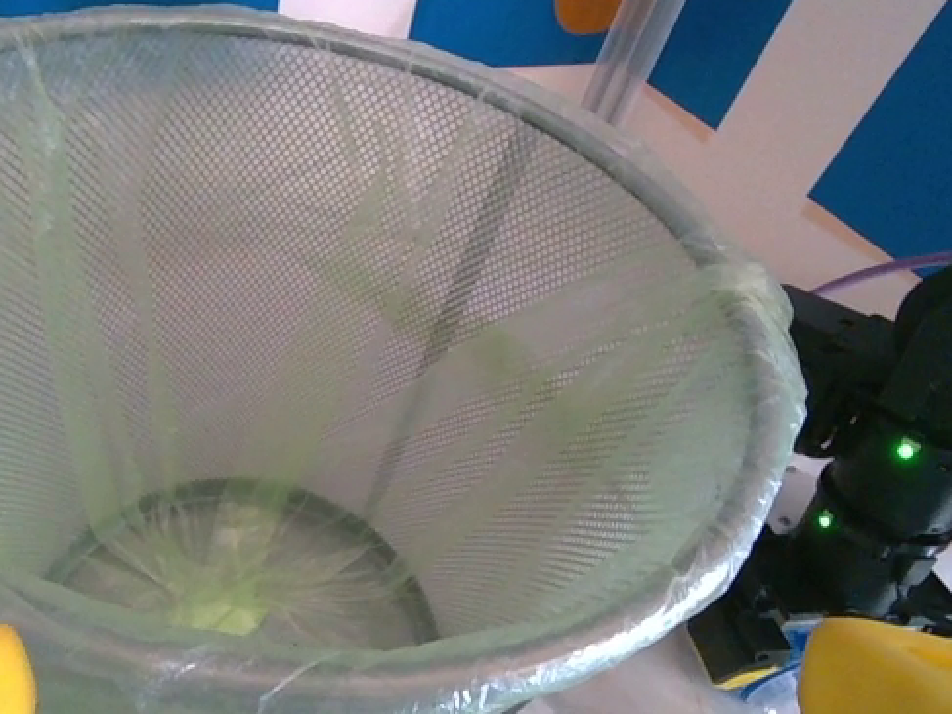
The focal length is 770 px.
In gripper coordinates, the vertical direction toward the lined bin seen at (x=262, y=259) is down.
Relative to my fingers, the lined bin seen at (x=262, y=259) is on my left.
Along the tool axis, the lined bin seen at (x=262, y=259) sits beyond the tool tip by 27 cm.
